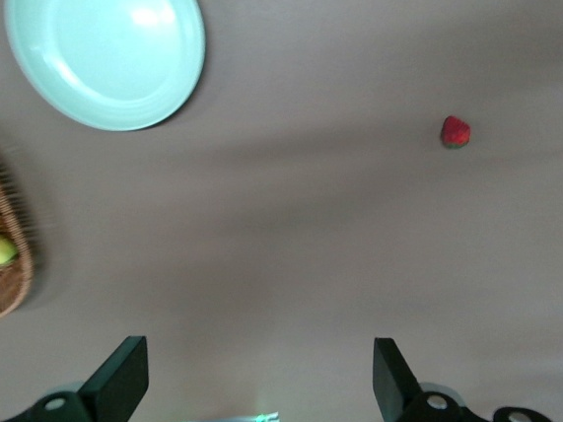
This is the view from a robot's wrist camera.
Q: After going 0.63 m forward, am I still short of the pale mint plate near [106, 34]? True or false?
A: false
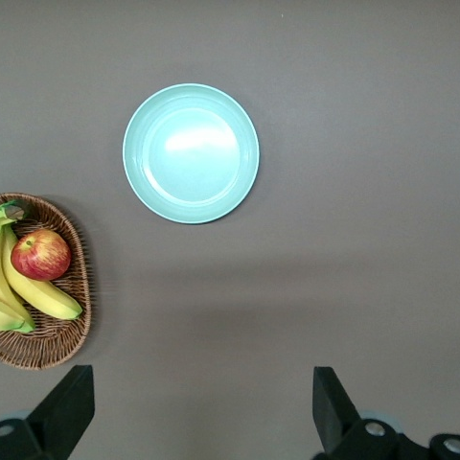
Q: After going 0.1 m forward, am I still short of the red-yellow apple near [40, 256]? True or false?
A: true
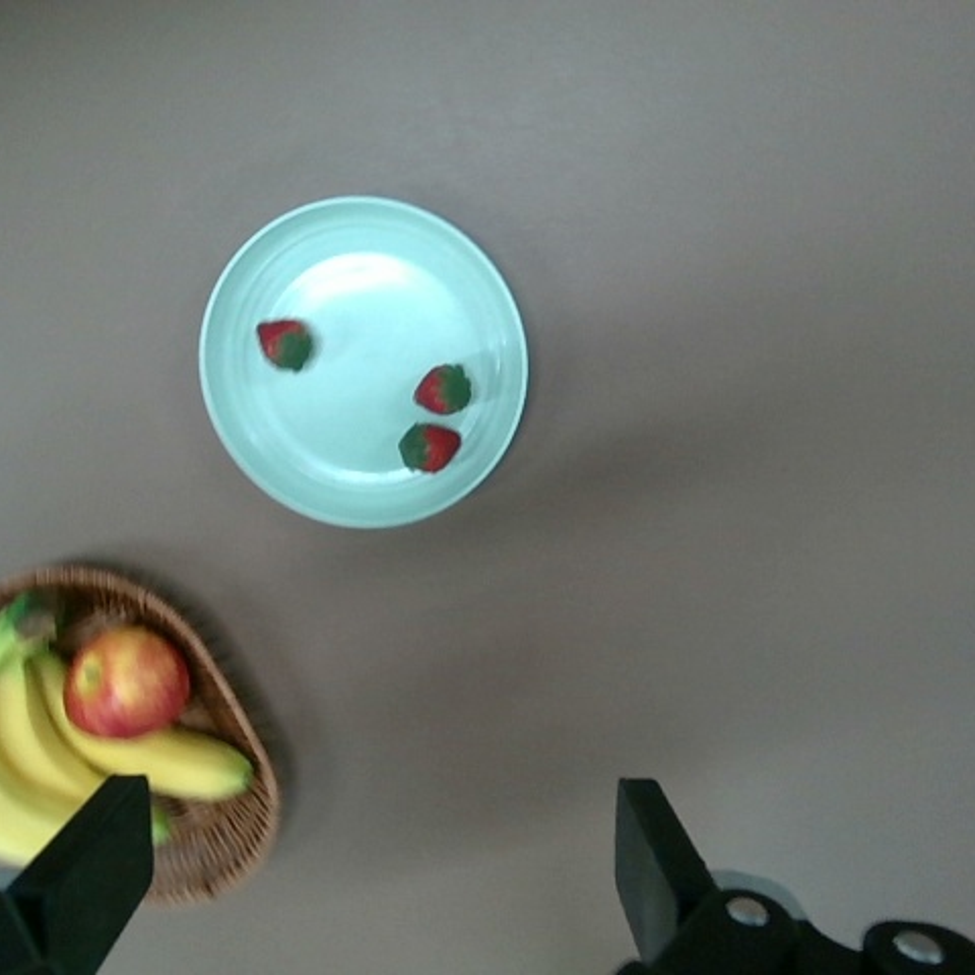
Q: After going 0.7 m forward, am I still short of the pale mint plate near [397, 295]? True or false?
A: false
